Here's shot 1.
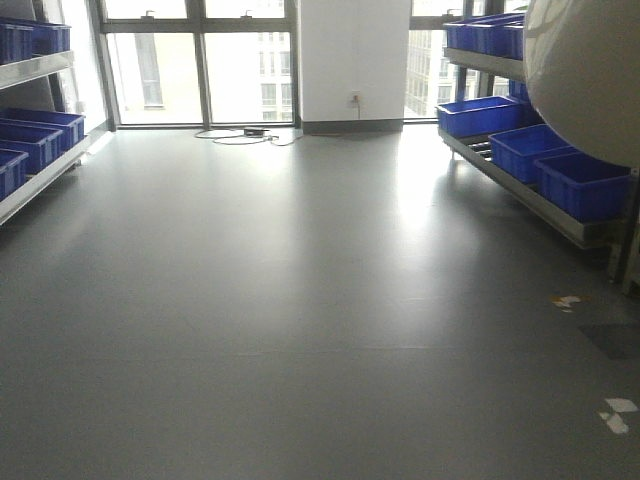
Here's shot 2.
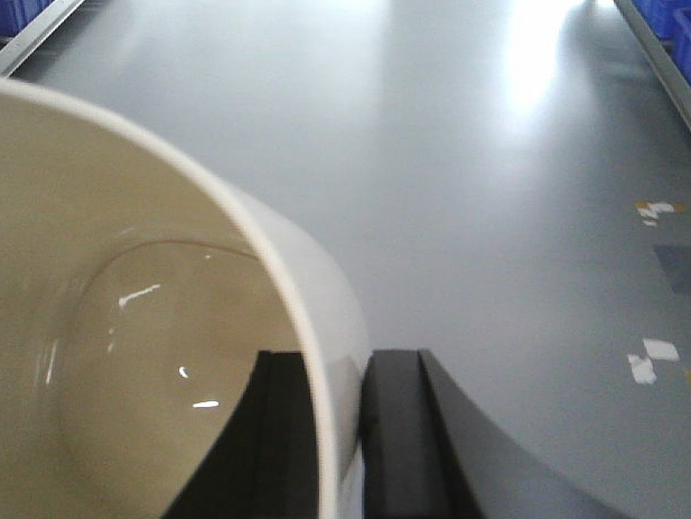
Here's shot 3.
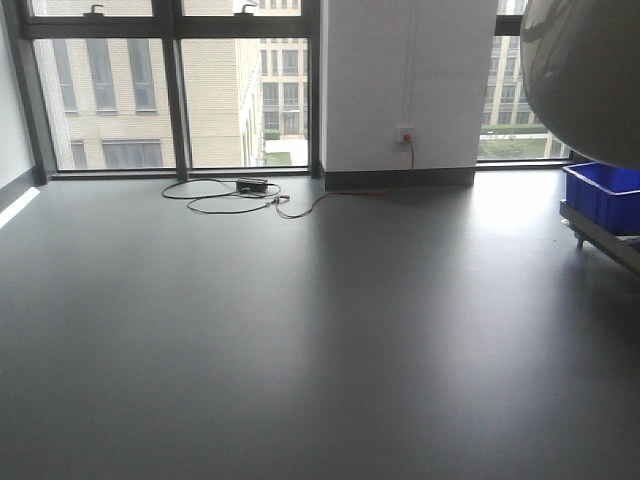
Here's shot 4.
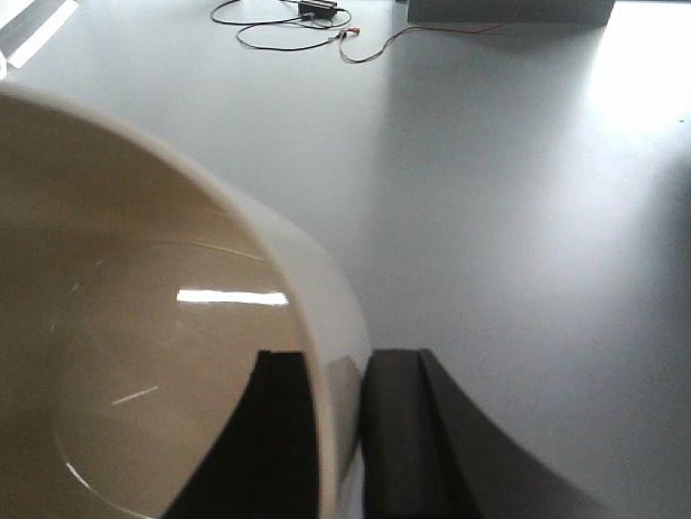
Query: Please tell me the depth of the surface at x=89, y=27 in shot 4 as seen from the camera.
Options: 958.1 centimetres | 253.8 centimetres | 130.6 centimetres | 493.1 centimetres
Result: 253.8 centimetres
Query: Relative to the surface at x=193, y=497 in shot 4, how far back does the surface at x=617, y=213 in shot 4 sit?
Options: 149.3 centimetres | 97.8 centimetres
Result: 149.3 centimetres
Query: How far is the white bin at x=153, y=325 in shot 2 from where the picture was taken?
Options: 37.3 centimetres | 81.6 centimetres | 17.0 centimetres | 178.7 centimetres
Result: 17.0 centimetres
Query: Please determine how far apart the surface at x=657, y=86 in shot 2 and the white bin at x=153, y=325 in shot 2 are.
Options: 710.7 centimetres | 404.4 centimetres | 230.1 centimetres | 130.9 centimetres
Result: 230.1 centimetres
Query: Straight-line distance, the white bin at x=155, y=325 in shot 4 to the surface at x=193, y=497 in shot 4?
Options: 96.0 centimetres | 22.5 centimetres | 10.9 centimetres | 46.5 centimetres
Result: 10.9 centimetres
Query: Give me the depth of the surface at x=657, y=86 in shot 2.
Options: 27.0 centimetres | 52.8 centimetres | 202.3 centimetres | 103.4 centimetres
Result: 202.3 centimetres
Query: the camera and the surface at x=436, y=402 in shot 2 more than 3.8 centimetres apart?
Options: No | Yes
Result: Yes
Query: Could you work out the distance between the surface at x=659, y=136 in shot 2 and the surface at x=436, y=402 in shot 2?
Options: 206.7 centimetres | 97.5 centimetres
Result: 206.7 centimetres
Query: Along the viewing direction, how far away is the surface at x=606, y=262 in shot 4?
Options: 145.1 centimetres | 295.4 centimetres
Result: 145.1 centimetres
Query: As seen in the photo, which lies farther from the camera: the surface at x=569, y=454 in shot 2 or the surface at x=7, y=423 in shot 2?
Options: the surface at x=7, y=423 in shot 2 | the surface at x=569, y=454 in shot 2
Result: the surface at x=569, y=454 in shot 2
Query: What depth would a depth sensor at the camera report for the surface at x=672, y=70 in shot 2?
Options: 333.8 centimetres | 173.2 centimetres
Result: 173.2 centimetres
